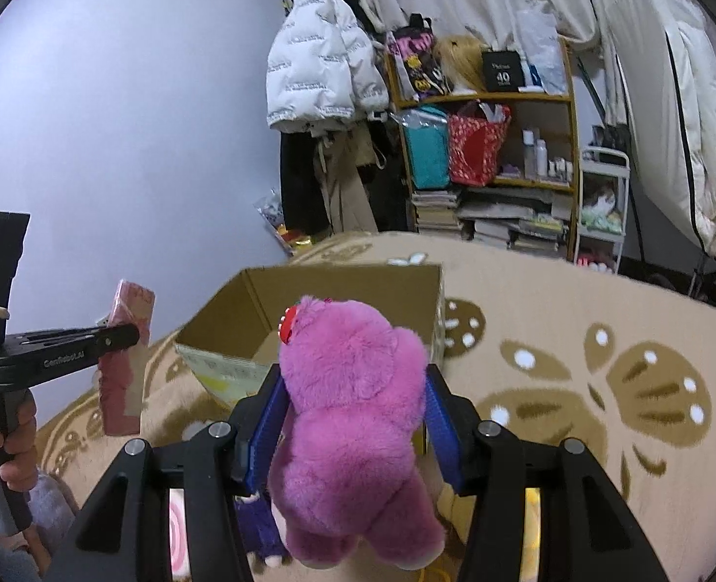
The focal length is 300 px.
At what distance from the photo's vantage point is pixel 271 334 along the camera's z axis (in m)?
0.408

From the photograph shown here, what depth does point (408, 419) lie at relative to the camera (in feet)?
0.328

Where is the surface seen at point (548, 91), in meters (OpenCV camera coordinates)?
(0.634, -0.662, 0.687)

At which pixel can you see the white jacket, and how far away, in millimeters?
(315,72), 793 millimeters

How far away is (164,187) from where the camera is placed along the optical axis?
0.979 metres

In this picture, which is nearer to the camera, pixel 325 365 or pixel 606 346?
pixel 325 365

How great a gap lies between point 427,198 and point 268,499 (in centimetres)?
115.0

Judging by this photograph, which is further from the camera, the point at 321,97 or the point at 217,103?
the point at 217,103

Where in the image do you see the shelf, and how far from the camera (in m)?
(534, 97), 0.721 m

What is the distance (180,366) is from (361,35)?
3.893ft

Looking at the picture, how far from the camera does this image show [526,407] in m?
0.244

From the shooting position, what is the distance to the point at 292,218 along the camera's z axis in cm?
124.0

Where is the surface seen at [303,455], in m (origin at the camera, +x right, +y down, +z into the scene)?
(-0.018, 0.055, 0.089)

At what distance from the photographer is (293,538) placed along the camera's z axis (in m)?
0.080

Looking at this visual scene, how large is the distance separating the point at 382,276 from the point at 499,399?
0.567ft

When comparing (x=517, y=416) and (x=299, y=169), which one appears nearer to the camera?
(x=517, y=416)

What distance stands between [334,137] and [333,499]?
4.010ft

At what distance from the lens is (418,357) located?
0.112m

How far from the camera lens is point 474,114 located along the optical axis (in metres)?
0.849
